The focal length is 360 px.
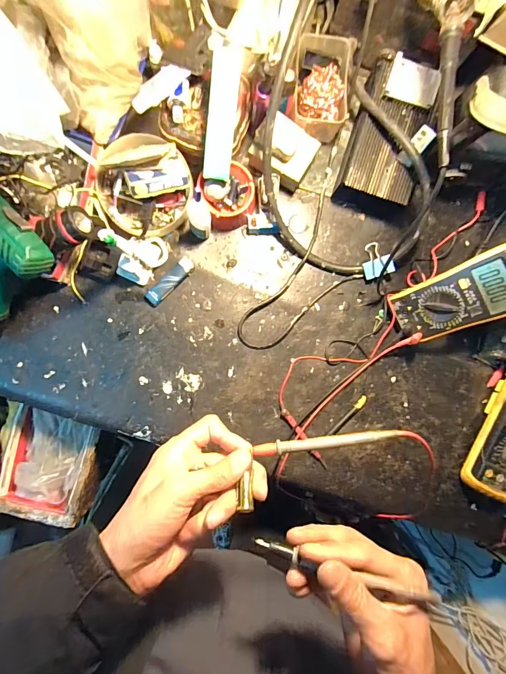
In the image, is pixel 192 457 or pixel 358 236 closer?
pixel 192 457

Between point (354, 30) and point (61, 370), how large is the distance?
0.632 meters

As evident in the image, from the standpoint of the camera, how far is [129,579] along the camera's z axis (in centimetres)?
26.7

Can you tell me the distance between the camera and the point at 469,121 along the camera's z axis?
0.426 m

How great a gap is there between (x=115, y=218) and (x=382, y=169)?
386 millimetres

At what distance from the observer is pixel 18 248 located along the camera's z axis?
39.9 centimetres

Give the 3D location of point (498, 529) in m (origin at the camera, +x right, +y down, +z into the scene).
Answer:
(0.383, 0.301, 0.560)

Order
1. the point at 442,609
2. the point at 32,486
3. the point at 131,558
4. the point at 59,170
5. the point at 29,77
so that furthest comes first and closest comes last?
1. the point at 442,609
2. the point at 32,486
3. the point at 59,170
4. the point at 29,77
5. the point at 131,558

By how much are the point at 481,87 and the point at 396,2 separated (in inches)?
6.67

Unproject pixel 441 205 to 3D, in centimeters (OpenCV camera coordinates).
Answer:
(29.9, -20.9, 56.8)

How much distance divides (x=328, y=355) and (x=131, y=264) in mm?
315

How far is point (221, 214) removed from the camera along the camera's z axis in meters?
0.509

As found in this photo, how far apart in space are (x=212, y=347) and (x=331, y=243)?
0.800 feet

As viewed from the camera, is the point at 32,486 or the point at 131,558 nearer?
the point at 131,558

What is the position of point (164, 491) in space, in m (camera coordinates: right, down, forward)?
(-0.069, 0.120, 0.279)

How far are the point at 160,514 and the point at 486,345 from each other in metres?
0.544

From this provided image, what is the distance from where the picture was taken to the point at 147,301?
0.527 meters

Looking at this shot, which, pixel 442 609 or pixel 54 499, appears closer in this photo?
pixel 54 499

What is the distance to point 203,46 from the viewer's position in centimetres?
46.5

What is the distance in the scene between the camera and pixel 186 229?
1.806ft

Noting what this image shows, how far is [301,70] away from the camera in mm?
506

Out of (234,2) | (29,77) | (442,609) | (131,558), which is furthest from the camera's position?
(442,609)

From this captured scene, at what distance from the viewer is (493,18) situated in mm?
348
